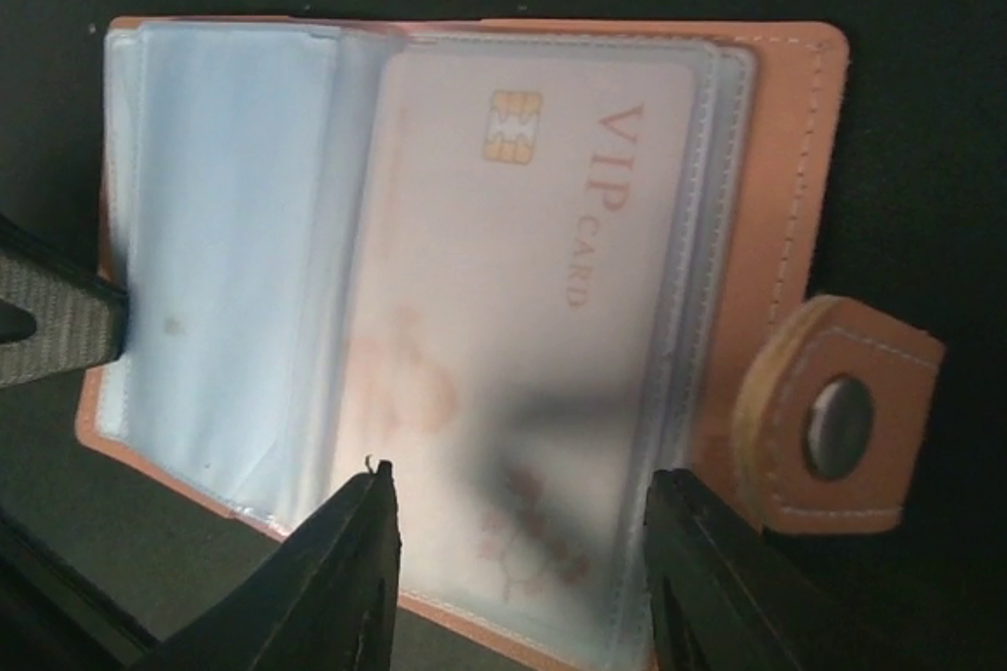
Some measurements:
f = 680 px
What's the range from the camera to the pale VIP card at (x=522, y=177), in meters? 0.108 m
